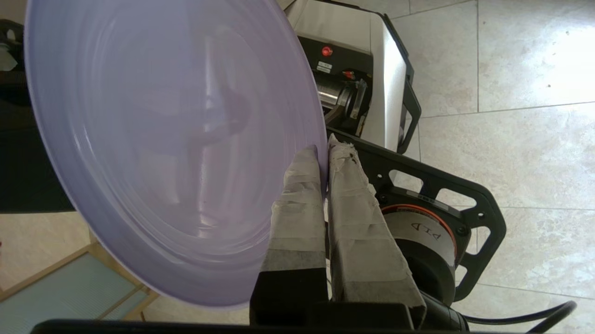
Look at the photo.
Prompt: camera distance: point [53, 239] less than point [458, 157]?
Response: no

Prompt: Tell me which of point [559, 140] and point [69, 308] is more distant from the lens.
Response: Farther: point [69, 308]

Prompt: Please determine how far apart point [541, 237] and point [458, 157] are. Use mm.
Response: ~377 mm

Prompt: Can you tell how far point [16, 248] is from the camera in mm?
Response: Around 2976 mm.

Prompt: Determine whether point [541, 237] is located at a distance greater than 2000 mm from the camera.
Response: no

